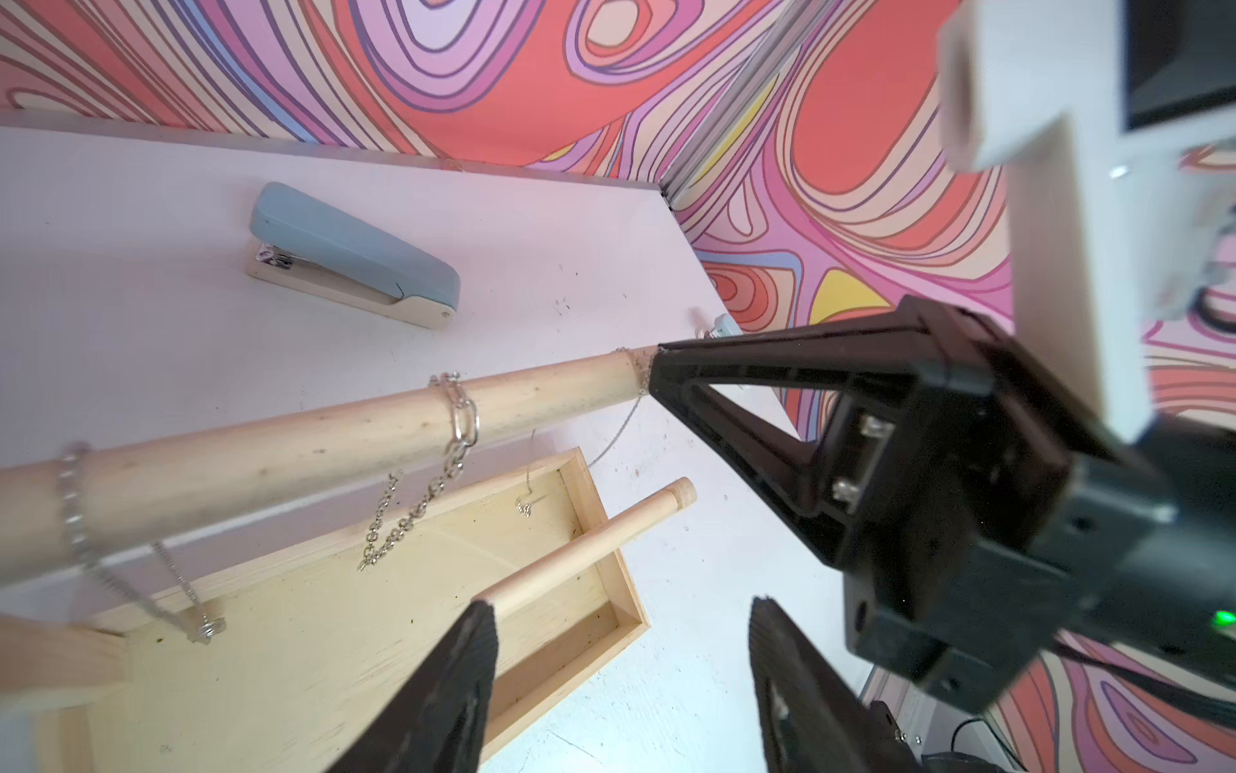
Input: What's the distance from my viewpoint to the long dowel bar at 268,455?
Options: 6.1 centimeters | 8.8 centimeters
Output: 8.8 centimeters
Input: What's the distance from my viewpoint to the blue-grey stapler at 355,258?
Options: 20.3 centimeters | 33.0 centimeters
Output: 33.0 centimeters
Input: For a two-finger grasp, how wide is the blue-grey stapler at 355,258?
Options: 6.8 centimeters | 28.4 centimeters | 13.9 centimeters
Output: 6.8 centimeters
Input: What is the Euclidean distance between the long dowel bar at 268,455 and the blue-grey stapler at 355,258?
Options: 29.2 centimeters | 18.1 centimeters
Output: 29.2 centimeters
